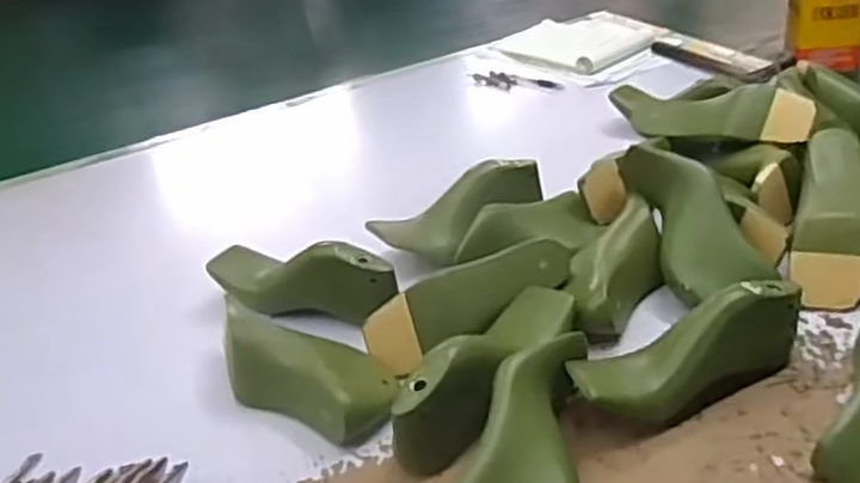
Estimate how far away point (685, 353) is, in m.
0.646
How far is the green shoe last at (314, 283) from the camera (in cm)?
84.1
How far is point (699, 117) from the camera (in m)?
1.012
